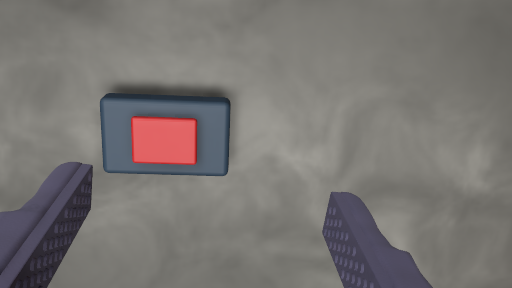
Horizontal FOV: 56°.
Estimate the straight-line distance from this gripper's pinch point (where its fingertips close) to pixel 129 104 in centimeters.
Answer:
14.5

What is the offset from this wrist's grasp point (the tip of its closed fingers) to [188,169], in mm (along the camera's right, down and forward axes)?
(-28, -3, 139)

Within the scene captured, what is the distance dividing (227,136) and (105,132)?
2.96 inches

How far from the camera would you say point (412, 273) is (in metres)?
0.124

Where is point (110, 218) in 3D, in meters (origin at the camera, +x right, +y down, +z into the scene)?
(-0.101, 0.052, 0.335)

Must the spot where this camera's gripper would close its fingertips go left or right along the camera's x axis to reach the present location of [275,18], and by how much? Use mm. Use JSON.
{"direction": "right", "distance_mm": 27}

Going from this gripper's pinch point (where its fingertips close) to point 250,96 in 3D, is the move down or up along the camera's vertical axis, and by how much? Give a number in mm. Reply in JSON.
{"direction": "up", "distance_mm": 50}

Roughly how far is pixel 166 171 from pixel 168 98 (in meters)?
0.047

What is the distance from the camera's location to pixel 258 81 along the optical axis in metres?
0.308

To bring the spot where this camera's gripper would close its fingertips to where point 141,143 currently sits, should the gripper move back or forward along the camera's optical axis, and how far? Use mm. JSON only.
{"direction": "forward", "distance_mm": 127}

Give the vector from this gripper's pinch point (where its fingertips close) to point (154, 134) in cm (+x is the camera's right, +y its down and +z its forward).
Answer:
(-4.7, -2.5, 12.6)

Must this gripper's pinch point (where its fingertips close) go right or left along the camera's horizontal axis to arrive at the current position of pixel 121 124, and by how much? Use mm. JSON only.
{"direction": "left", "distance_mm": 67}

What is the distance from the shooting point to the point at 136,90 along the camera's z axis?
307mm

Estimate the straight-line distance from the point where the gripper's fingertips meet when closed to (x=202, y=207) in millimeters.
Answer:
172

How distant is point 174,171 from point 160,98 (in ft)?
0.155

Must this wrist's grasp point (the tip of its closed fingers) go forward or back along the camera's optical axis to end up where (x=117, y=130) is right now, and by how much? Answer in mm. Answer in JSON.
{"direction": "forward", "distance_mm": 129}

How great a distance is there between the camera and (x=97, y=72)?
302mm

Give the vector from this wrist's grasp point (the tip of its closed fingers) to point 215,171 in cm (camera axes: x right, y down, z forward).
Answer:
(-1.1, -0.2, 14.1)

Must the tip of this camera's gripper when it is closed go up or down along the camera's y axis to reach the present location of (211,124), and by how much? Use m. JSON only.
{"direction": "up", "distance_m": 0.031}

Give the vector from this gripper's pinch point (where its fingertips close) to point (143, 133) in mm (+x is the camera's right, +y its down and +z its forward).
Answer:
(-53, -26, 125)
